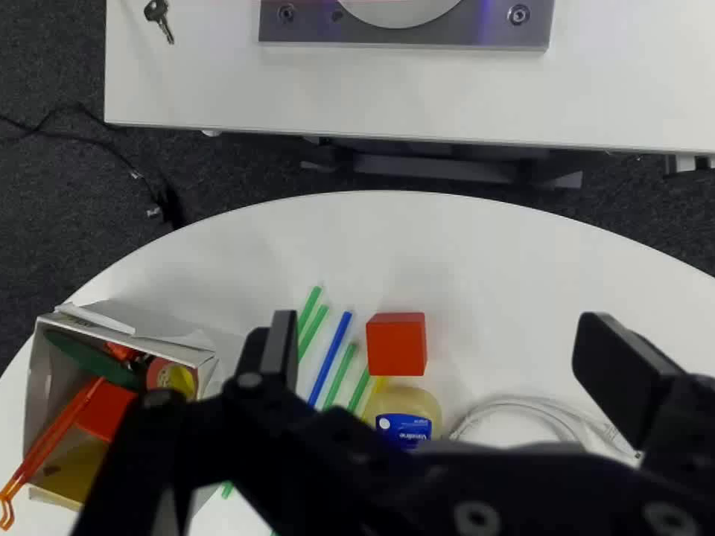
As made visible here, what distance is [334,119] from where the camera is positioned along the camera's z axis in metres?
0.50

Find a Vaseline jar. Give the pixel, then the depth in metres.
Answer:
[404,422], 0.470 metres

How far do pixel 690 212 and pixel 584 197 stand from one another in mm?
213

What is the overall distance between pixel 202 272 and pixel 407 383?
246mm

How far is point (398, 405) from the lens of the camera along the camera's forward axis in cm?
47.5

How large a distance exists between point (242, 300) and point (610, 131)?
38.3cm

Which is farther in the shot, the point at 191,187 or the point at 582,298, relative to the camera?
the point at 191,187

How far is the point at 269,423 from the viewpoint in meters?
0.10

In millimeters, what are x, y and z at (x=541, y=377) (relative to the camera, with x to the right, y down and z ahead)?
(171, 102, 484)

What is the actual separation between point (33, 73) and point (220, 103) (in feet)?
4.00

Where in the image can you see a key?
(159, 16)

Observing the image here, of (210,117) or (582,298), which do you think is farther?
(210,117)

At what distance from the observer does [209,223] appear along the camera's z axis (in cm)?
53.4

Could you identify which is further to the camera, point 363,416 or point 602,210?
point 602,210

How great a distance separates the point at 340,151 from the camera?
1170 mm

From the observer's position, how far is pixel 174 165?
133.0 centimetres

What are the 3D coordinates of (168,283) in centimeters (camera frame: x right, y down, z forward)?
(-20.8, 1.7, 55.3)

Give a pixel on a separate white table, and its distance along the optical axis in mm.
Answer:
[459, 96], 474 mm

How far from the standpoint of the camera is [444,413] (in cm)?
50.6

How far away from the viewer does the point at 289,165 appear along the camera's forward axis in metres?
1.27

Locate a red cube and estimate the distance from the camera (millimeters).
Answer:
(397, 346), 457 millimeters
